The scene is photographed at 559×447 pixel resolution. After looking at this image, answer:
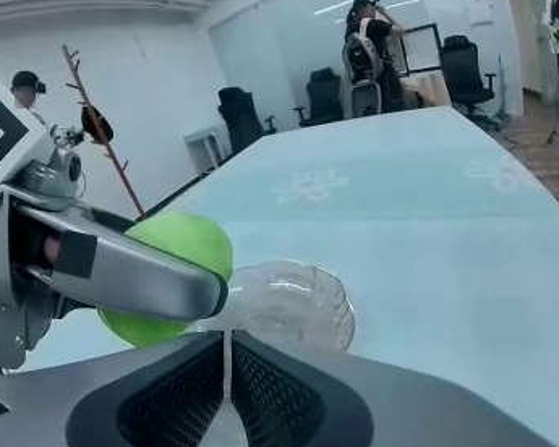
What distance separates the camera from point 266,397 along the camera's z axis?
79 millimetres

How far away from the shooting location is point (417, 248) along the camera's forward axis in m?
0.267

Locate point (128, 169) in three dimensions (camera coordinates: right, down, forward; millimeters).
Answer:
(-1798, -650, 2549)

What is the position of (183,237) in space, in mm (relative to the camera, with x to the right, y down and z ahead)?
(-55, 8, 134)

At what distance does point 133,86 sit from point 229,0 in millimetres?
2041

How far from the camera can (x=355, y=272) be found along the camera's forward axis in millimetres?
265

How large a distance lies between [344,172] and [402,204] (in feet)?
0.606

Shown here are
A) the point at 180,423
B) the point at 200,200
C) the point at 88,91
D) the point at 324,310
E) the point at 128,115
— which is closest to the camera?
the point at 180,423

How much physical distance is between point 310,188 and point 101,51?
10.800 ft

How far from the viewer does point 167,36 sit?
8.955ft

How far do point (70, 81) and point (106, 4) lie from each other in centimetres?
106.1

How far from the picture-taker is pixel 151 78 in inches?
104.07

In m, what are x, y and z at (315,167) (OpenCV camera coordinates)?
(0.087, -0.133, 0.584)

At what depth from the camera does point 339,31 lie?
2764mm

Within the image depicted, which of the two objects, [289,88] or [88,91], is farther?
[289,88]

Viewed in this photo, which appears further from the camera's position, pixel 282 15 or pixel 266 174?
pixel 282 15

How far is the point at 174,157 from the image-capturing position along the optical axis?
10.136ft

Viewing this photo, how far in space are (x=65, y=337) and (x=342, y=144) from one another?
0.759 m

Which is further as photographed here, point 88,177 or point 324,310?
point 88,177

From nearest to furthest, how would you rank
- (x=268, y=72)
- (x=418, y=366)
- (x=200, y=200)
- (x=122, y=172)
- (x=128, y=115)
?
(x=418, y=366)
(x=200, y=200)
(x=122, y=172)
(x=128, y=115)
(x=268, y=72)

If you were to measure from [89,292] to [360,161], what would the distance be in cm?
55.6

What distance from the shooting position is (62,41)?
163.7 cm

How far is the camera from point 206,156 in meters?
3.500
